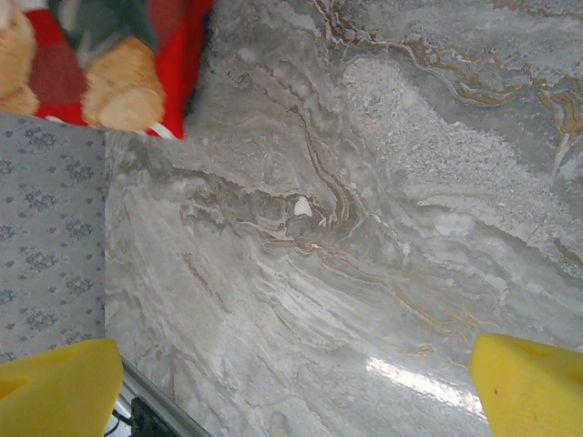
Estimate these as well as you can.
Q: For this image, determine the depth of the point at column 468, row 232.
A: 8.8 inches.
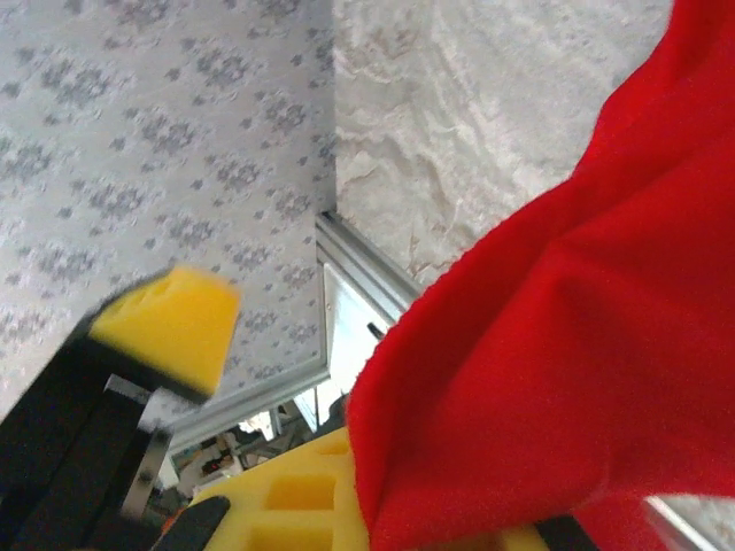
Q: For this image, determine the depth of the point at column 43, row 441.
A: 6.3 inches.
